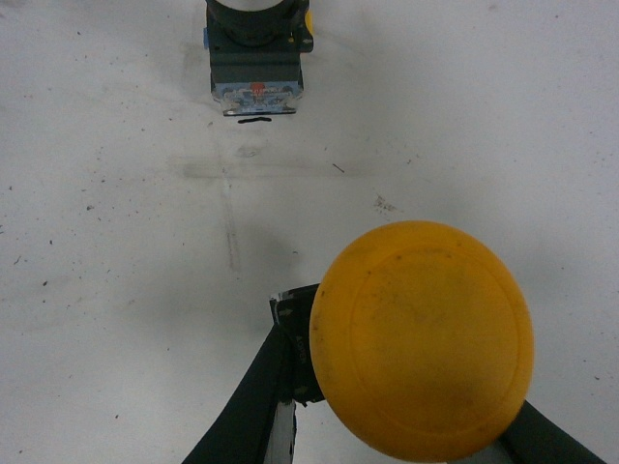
The distance from the camera to point (x=563, y=246) is 17 centimeters.
Between point (x=520, y=135) and point (x=259, y=406), the one that comes first in depth is point (x=259, y=406).
The real-world distance between point (x=245, y=210) and point (x=276, y=250) is approximately 2 centimeters.
Point (x=104, y=35) and point (x=520, y=135) are 20 centimeters apart.
The range from the camera to point (x=104, y=35) is 18 centimeters.
Measured from the camera, point (x=263, y=253) is 16 centimeters away.
Measured from the camera, point (x=245, y=210) is 17 centimeters away.
